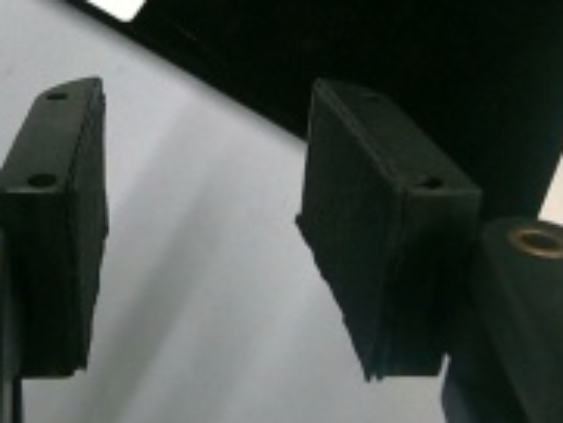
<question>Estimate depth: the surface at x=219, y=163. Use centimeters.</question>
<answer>roughly 15.2 cm</answer>
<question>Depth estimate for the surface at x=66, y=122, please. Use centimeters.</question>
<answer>roughly 9.1 cm</answer>
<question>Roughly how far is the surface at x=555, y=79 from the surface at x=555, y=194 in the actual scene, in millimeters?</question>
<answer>roughly 31 mm</answer>
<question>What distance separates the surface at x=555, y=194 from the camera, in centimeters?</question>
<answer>roughly 17.5 cm</answer>
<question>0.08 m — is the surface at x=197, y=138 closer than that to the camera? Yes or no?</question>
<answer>no</answer>
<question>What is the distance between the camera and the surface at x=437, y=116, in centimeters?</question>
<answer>roughly 17.0 cm</answer>
